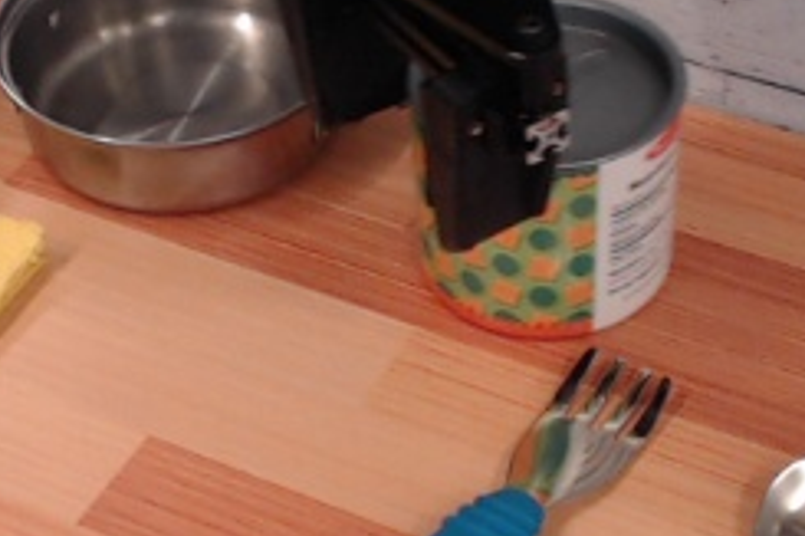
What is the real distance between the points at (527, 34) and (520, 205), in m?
0.061
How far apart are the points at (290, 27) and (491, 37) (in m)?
0.084
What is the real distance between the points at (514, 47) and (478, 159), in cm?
3.3
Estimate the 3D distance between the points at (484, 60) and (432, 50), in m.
0.023
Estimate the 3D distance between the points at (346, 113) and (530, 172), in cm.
6.0
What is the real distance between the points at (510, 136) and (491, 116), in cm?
0.6
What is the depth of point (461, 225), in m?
0.429
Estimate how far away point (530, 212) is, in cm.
44.5
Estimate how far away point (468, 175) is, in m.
0.414
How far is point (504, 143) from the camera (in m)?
0.413
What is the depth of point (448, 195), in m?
0.425
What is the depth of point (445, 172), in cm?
42.0
